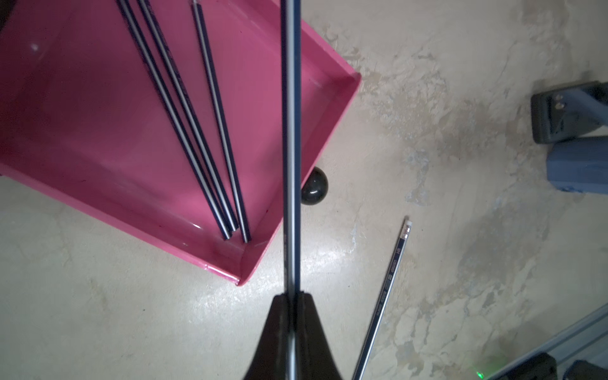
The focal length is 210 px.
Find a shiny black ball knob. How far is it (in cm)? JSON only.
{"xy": [315, 187], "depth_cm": 16.1}
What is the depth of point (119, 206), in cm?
14.5
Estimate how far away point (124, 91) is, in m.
0.150
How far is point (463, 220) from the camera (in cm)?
24.2
